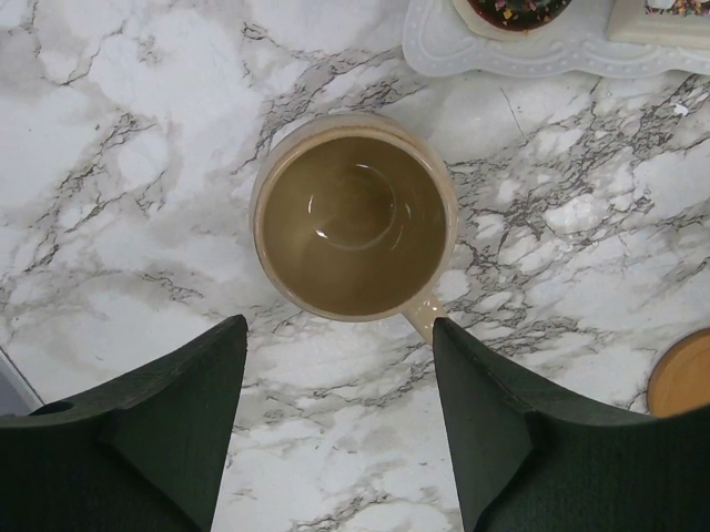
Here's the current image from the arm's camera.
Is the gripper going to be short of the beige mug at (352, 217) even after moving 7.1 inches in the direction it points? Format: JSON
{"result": false}
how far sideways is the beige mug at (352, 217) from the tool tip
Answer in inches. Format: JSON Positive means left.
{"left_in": -0.1}
